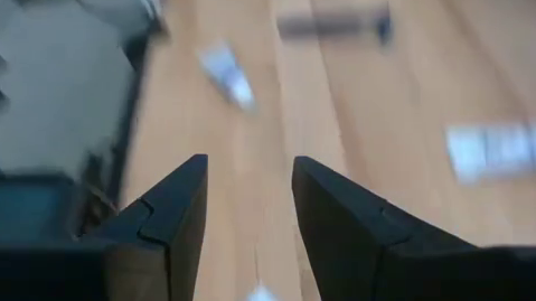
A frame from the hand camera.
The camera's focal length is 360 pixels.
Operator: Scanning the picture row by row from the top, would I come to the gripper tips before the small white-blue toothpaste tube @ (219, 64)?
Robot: no
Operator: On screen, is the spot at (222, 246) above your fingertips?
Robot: no
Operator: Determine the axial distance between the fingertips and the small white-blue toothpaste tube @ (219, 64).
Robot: ~267 millimeters
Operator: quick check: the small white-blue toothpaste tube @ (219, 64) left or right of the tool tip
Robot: left
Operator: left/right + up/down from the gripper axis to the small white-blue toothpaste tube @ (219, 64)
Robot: 14 millimeters left, then 35 millimeters down
